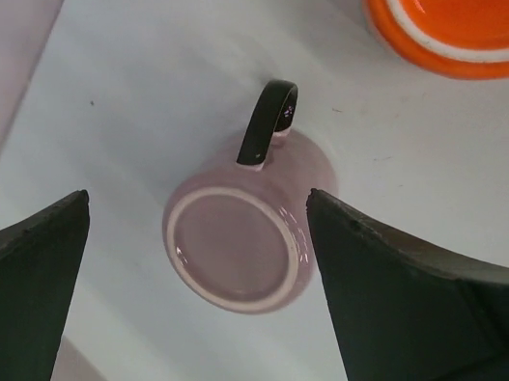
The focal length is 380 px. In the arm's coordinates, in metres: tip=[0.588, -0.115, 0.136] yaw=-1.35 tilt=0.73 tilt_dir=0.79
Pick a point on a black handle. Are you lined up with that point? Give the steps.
Black handle: pixel (273, 111)
Spot straight below the gripper: (237, 159)
Gap right in the image ≈ 0.012 m
Gap up in the image ≈ 0.022 m
Image right, in the arm's axes = (cos(yaw), sin(yaw)) = (cos(-1.35), sin(-1.35)) = (0.219, -0.976)
Image up, in the arm's axes = (-sin(yaw), cos(yaw)) = (0.976, 0.219)
Move = gap right × image right + gap up × image up = 0.012 × (0.219, -0.976) + 0.022 × (0.976, 0.219) = (0.024, -0.007) m
Goal = tip + move = (0.588, -0.115) + (0.024, -0.007) = (0.612, -0.122) m
Distance to move = √(0.024² + (-0.007)²) = 0.025 m
Lined up (within 0.02 m)? 0.025 ≥ 0.02, so no
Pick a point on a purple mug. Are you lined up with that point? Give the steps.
Purple mug: pixel (237, 240)
Spot straight below the gripper: (237, 159)
Gap right in the image ≈ 0.005 m
Gap up in the image ≈ -0.039 m
Image right, in the arm's axes = (cos(yaw), sin(yaw)) = (cos(-1.35), sin(-1.35)) = (0.219, -0.976)
Image up, in the arm's axes = (-sin(yaw), cos(yaw)) = (0.976, 0.219)
Move = gap right × image right + gap up × image up = 0.005 × (0.219, -0.976) + (-0.039) × (0.976, 0.219) = (-0.037, -0.013) m
Goal = tip + move = (0.588, -0.115) + (-0.037, -0.013) = (0.551, -0.128) m
Distance to move = √((-0.037)² + (-0.013)²) = 0.039 m
Lined up (within 0.02 m)? 0.039 ≥ 0.02, so no
